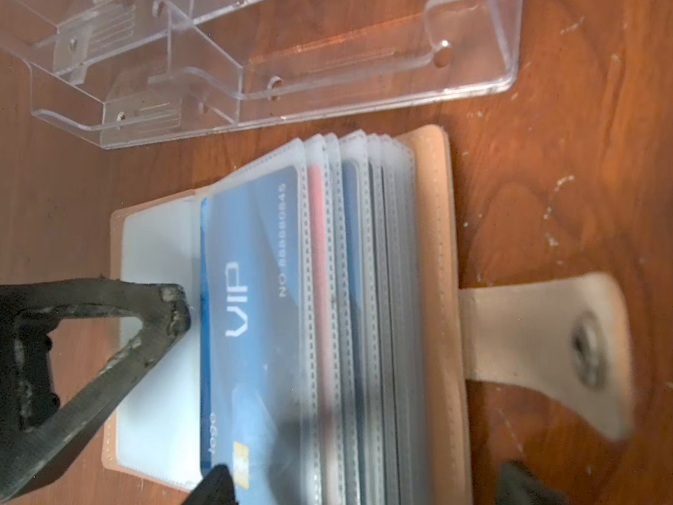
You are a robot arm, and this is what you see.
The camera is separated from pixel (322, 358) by 8.7 cm.
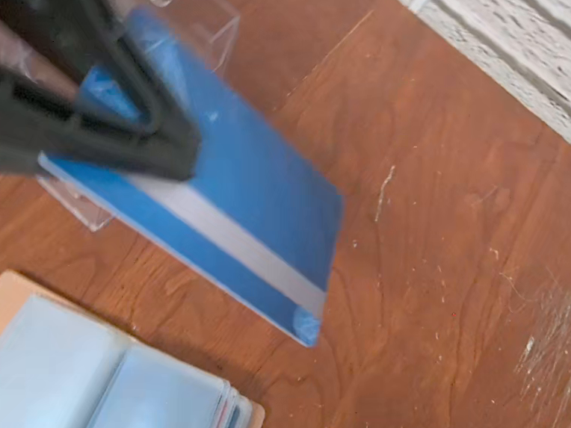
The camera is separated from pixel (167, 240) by 12.3 cm.
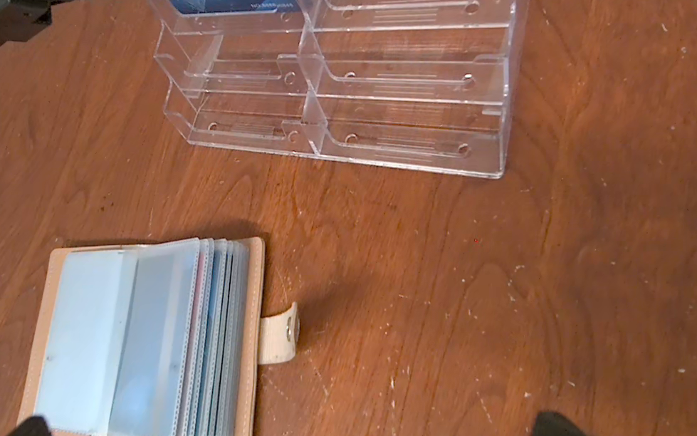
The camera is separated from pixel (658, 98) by 23.1 cm.
